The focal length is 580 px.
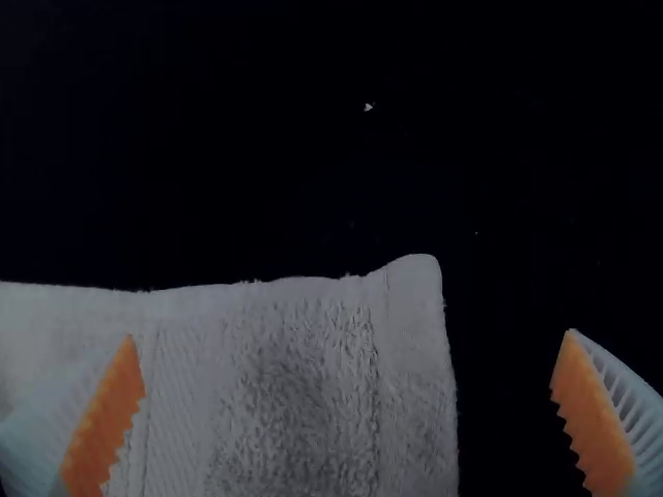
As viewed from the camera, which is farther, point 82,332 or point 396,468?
point 82,332

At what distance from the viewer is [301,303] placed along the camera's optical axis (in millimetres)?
145

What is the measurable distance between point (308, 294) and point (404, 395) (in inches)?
1.45

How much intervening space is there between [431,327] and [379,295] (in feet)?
0.051

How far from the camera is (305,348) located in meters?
0.140

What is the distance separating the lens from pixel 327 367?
0.136m

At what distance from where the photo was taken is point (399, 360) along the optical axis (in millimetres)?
129

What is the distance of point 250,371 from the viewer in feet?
0.474

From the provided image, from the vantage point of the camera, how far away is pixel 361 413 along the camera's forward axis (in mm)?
129

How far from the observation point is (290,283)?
0.489 feet

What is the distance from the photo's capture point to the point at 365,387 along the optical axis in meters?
0.131

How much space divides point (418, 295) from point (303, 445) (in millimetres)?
45

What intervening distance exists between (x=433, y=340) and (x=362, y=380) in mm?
19

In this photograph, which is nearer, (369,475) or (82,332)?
(369,475)

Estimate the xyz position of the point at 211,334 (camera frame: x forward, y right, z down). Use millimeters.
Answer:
(153, -35, 21)

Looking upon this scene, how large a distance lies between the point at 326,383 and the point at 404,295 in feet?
0.092

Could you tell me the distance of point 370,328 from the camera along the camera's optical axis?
13.5cm

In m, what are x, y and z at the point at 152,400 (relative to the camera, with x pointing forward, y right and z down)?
(0.153, -0.054, 0.041)

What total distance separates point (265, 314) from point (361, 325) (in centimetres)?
2.7

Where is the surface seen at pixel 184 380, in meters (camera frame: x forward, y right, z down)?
(0.151, -0.043, 0.034)
